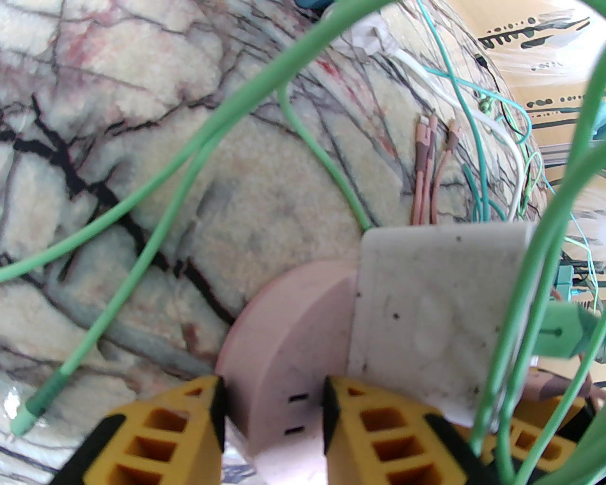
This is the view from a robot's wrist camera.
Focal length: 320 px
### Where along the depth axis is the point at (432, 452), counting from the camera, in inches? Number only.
1.8

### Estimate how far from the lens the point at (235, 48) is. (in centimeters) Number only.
10.9

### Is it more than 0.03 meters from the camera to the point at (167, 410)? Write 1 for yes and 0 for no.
1

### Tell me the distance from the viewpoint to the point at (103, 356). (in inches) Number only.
3.3

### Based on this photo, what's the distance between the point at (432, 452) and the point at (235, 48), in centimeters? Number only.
14.2

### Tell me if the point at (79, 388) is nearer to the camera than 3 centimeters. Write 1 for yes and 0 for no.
0

